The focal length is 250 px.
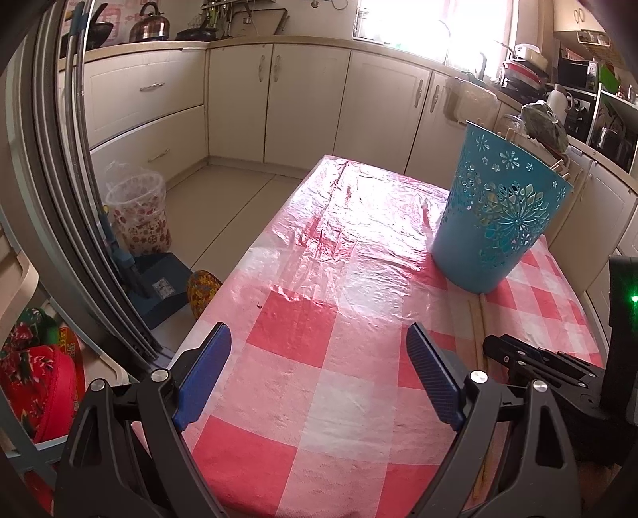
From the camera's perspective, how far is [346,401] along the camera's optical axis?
0.446 ft

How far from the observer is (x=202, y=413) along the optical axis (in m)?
0.112

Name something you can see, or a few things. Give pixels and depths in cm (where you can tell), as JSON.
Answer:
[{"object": "blue dustpan", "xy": [164, 287], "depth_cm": 65.7}, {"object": "fridge door", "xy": [60, 191]}, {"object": "lined waste bin", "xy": [138, 215], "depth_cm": 60.5}, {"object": "basket", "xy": [499, 215], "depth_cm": 17.0}, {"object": "chopsticks", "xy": [483, 320], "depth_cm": 20.2}]

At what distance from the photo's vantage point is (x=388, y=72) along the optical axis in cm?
81.9

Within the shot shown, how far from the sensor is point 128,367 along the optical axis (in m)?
0.419

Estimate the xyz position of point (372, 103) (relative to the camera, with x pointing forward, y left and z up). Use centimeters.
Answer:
(93.6, -25.0, 71.0)

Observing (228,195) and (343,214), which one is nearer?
(343,214)

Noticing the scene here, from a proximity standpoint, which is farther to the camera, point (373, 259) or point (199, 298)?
point (199, 298)

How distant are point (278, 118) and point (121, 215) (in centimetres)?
86.9

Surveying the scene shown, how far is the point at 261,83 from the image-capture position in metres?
0.963

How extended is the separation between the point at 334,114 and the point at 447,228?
1019 millimetres

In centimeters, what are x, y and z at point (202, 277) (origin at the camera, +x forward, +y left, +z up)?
(58.4, 29.7, -5.0)

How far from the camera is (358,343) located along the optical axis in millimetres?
171

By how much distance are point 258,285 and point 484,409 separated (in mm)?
176

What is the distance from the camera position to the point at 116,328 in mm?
358

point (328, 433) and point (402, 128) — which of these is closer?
point (328, 433)

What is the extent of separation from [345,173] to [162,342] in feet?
2.020

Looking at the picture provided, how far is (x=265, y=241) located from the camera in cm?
23.3
